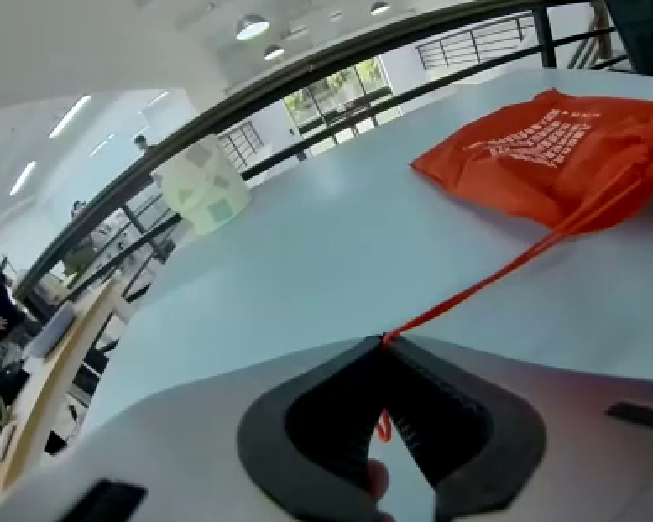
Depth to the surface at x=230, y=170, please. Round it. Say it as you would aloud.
Fifty-six centimetres
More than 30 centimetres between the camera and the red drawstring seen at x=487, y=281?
No
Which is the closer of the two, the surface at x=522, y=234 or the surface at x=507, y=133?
The surface at x=522, y=234
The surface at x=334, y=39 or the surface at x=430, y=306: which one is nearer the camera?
The surface at x=430, y=306
